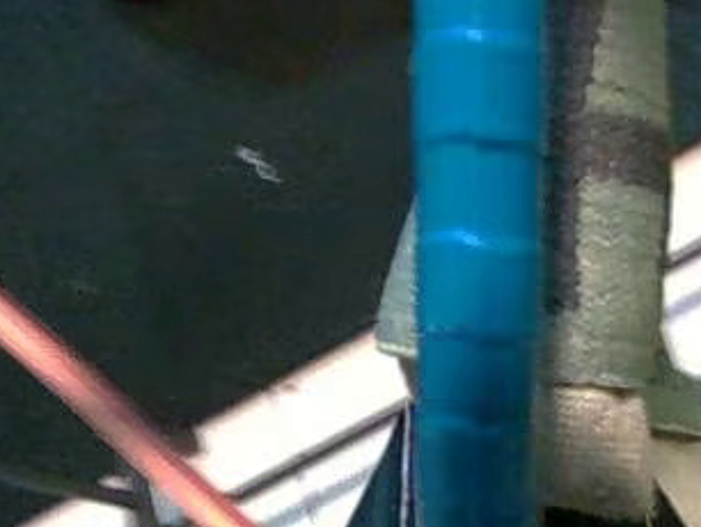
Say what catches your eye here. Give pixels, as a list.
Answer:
- blue hanger [477,198]

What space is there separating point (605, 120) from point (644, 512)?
0.110 ft

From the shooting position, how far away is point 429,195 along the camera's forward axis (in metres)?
0.06

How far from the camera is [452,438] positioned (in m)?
0.06

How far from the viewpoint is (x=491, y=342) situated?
6.1 cm

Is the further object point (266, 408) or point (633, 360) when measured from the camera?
point (266, 408)

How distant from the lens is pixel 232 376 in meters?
0.95

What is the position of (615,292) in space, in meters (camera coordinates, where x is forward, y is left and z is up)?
(0.075, -0.022, -0.002)

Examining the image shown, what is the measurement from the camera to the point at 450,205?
61 millimetres

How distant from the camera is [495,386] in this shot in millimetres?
61

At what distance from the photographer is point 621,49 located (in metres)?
0.08

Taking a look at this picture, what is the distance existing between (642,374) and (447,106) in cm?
3.0

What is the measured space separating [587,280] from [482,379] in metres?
0.02

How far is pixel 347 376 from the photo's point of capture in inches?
35.21

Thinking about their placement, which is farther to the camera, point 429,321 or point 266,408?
point 266,408

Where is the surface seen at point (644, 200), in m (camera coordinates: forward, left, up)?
(0.078, -0.025, 0.005)
